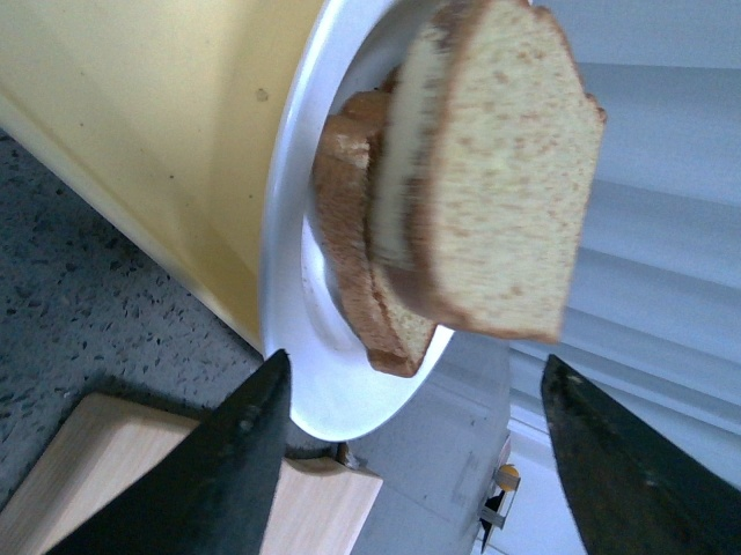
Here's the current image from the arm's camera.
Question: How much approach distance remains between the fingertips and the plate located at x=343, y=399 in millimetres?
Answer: 48mm.

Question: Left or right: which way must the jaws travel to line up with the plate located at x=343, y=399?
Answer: Left.

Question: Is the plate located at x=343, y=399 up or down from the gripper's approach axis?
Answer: Down.

